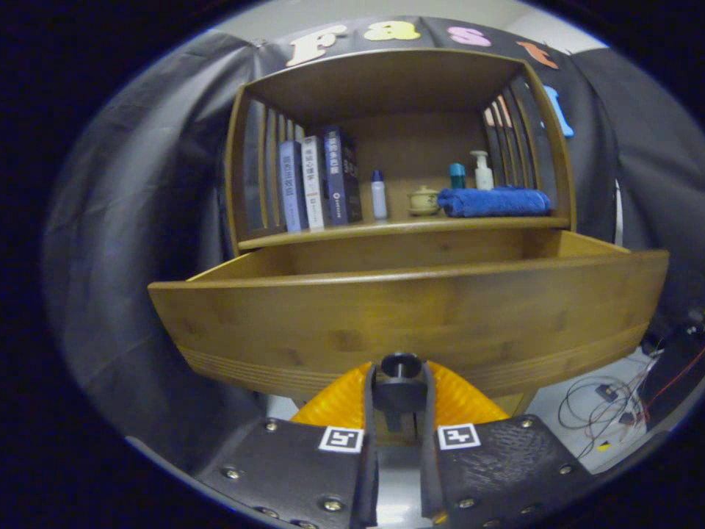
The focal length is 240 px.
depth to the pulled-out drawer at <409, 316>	0.134 m.
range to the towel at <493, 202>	0.316 m.
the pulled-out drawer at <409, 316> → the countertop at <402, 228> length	0.201 m.
